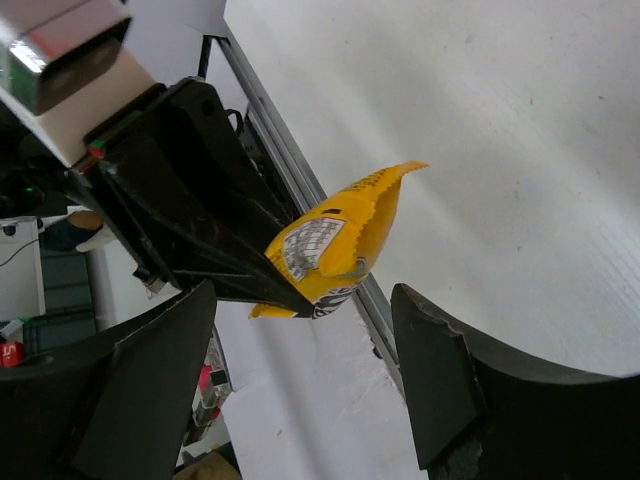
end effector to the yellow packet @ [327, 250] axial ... 5 mm
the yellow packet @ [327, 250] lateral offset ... right: 9 mm
